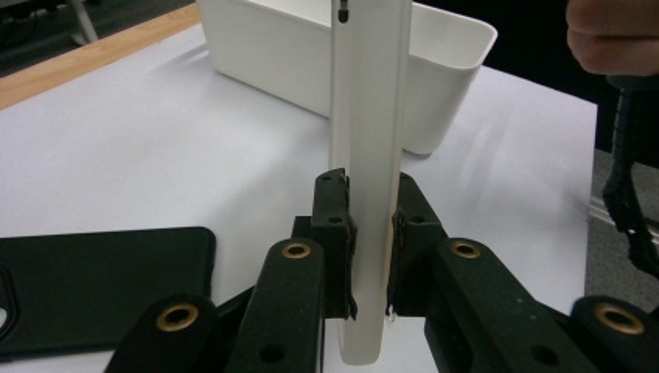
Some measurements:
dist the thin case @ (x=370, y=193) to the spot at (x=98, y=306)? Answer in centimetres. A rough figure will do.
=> Roughly 20 cm in a straight line.
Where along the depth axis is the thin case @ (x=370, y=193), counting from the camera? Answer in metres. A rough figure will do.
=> Its depth is about 0.07 m.
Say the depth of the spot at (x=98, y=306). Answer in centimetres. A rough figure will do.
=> The camera is 19 cm from the spot at (x=98, y=306).
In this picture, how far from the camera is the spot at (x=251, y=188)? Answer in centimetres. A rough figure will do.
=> 27 cm from the camera.
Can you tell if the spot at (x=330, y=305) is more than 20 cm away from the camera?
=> nope
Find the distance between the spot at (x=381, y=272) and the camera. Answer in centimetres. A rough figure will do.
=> It's roughly 8 cm from the lens.
